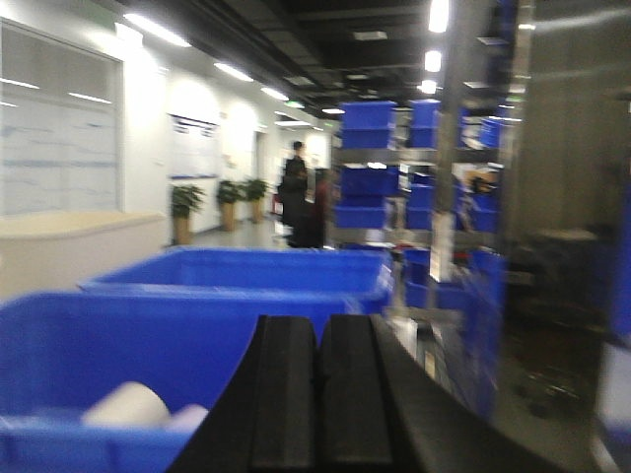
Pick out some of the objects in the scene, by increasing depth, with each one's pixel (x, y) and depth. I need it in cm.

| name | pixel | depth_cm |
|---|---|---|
| white cylindrical object | [188, 418] | 49.8 |
| white cylindrical object | [132, 403] | 50.8 |
| blue plastic bin | [61, 353] | 61.9 |
| blue plastic bin | [365, 278] | 90.0 |

